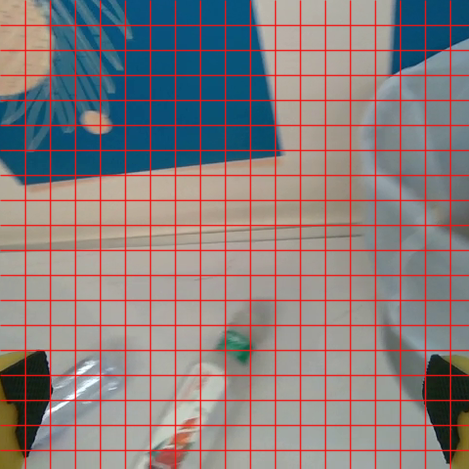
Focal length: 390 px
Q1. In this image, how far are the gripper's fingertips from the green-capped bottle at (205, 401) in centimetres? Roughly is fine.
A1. About 32 cm straight-line.

